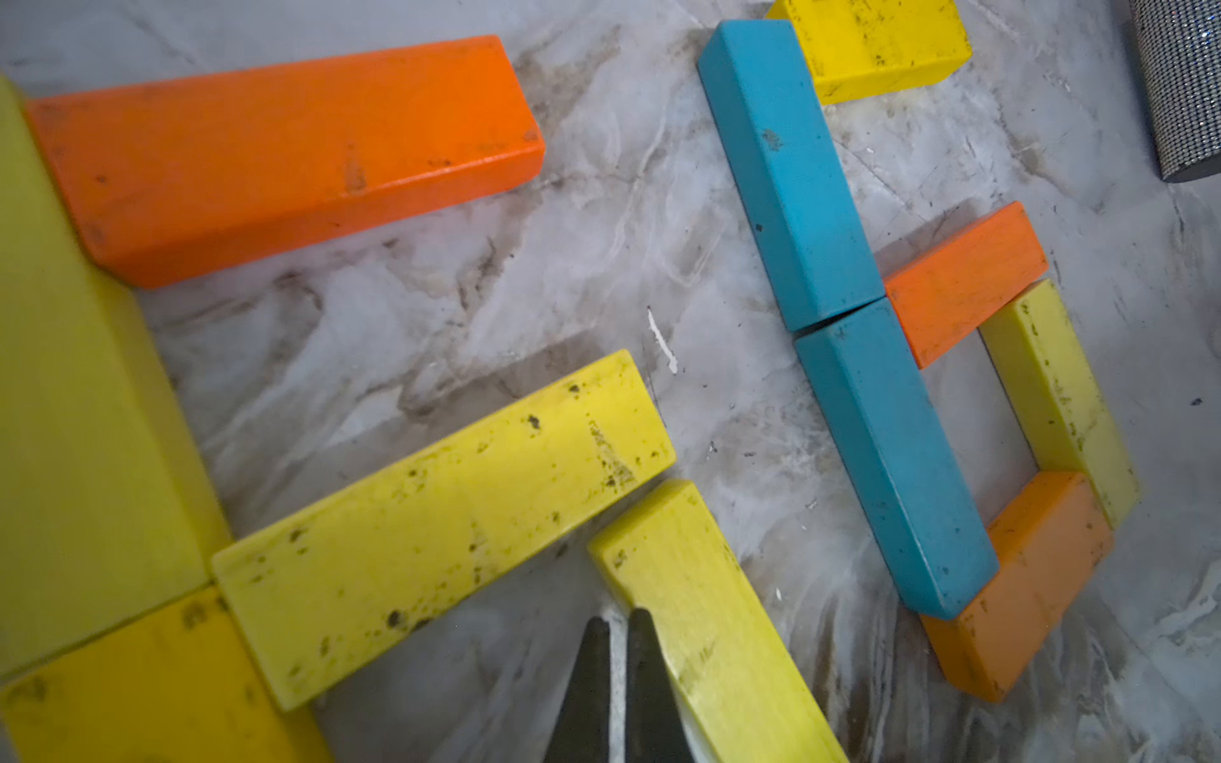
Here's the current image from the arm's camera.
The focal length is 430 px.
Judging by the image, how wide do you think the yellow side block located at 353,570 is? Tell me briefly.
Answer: The yellow side block located at 353,570: about 0.028 m.
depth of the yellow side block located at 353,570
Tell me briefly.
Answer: 0.078 m or so.
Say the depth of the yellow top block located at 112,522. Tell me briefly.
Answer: Maybe 0.069 m.
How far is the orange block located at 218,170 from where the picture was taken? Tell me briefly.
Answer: The camera is 0.080 m from the orange block located at 218,170.
